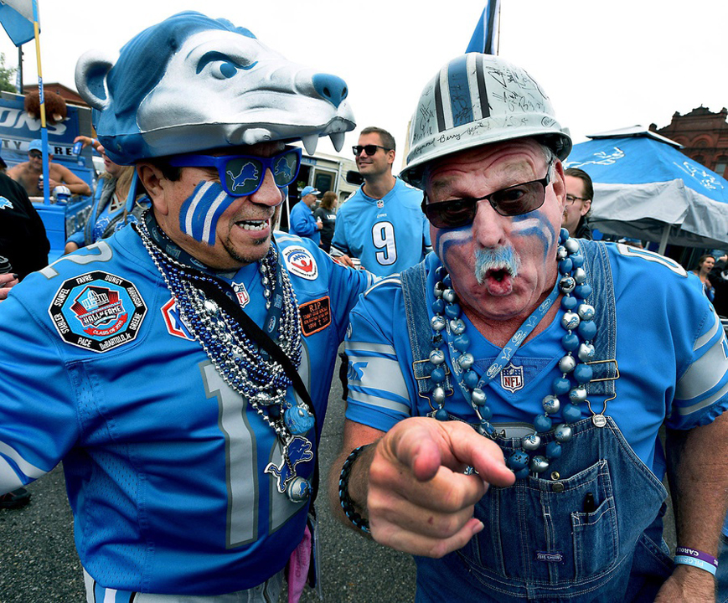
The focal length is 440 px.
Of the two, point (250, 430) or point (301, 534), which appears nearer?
point (250, 430)

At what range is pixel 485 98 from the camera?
1.13 m

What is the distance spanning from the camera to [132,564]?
1.20 m

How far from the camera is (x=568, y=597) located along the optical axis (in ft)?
3.93

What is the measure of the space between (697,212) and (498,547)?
6.07m

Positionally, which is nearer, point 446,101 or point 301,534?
point 446,101

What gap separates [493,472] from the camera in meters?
0.64

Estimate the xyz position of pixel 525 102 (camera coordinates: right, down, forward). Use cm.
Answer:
(42, -52, 115)

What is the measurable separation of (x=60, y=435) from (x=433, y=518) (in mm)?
906

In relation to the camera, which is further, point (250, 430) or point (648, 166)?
point (648, 166)

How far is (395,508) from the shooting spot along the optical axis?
0.75m

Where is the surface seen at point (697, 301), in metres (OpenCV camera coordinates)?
(0.89, 0.00, 1.19)

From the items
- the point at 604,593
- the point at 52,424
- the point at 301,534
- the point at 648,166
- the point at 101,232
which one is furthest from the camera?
the point at 648,166

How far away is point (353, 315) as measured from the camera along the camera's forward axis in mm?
1413

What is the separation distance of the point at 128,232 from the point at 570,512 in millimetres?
1468

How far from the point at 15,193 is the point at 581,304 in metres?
3.70

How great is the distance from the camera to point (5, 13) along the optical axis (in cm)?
505

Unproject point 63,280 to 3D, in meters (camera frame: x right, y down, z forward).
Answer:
(-0.77, -0.05, 1.14)

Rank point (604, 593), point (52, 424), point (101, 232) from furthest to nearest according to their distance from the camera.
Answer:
point (101, 232)
point (604, 593)
point (52, 424)

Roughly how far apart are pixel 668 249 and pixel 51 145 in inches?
627

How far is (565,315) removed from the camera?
119 cm

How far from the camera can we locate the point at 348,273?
180 centimetres

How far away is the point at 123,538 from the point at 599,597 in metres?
1.32
